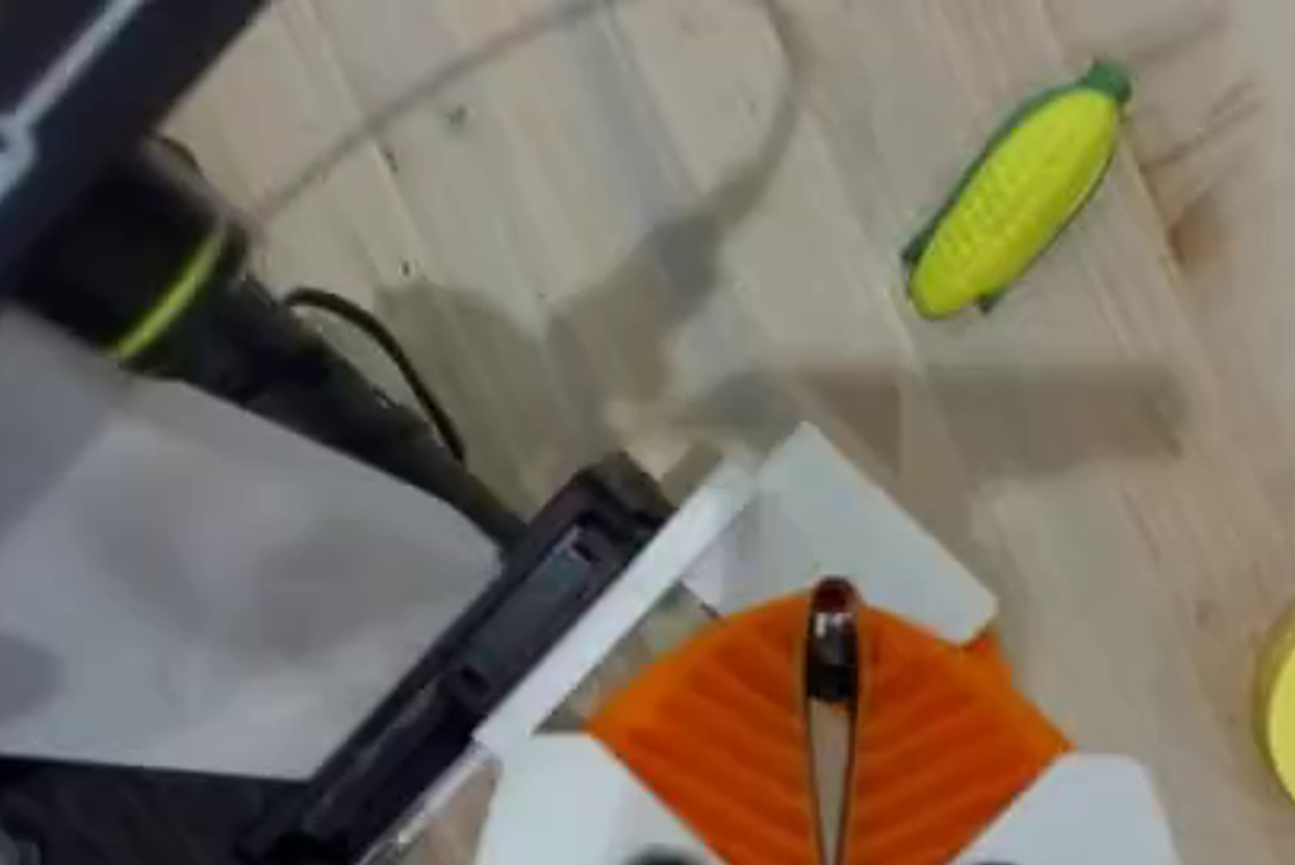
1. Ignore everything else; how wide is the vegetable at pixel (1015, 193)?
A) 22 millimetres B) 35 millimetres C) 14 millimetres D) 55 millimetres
B
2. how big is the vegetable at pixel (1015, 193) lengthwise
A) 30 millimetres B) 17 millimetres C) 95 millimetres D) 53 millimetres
C
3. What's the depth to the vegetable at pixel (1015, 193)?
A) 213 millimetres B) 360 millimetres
B
